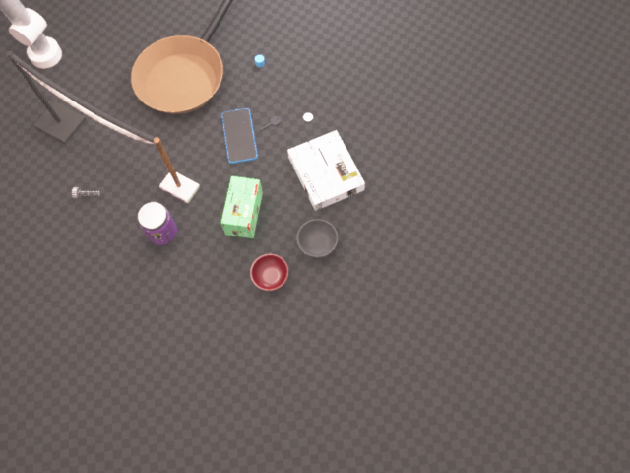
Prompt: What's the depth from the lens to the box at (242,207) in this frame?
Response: The box at (242,207) sits about 1.44 m away.

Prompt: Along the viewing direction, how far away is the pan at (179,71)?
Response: It's 1.68 m away.

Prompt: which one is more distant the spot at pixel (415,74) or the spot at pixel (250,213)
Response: The spot at pixel (415,74) is deeper.

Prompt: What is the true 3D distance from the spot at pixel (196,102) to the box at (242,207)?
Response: Straight line: 0.37 m.

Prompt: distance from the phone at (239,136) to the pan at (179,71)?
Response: About 0.27 m apart.

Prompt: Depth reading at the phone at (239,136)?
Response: About 1.59 m.

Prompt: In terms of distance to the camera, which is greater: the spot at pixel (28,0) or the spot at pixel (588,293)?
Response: The spot at pixel (28,0) is the more distant one.

